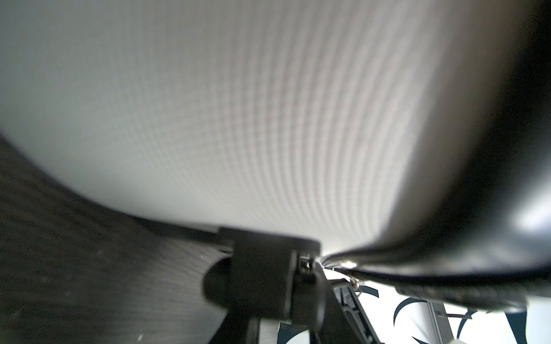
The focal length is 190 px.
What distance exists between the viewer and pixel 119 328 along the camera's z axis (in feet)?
0.262

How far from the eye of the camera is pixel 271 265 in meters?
0.064

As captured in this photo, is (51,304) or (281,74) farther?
(51,304)

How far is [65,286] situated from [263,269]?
0.206 ft

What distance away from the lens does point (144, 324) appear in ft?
0.303

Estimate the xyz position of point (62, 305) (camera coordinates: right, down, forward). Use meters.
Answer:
(-0.069, 0.041, 0.061)

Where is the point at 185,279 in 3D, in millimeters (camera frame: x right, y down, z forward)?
(-60, 68, 121)

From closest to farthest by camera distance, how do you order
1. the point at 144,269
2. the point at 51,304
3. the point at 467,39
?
the point at 467,39
the point at 51,304
the point at 144,269

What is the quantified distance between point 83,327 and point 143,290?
24mm

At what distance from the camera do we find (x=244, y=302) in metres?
0.064

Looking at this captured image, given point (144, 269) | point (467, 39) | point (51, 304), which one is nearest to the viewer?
point (467, 39)

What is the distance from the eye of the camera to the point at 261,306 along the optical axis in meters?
0.064

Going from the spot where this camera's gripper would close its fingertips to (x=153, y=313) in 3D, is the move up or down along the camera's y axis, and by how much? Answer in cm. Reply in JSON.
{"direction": "down", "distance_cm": 2.0}

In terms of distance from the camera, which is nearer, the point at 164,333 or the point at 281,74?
the point at 281,74

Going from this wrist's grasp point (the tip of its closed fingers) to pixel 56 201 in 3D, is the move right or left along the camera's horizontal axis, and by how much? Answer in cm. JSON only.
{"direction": "left", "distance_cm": 6.7}

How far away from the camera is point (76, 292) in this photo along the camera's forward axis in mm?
64

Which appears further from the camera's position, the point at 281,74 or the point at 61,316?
the point at 61,316

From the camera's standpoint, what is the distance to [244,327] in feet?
0.202

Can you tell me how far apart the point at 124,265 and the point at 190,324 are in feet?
0.261

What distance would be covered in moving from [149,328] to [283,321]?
77 mm

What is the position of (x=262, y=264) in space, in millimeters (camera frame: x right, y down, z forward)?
(-6, 31, 64)

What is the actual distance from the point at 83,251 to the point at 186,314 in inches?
3.39

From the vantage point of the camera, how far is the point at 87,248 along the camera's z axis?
0.219ft

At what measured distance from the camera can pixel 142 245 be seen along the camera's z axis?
0.291 ft

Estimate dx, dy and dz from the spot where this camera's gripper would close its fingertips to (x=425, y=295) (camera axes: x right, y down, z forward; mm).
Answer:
(57, -3, -19)

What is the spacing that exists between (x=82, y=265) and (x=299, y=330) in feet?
0.660

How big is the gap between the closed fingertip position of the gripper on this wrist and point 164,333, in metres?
0.074
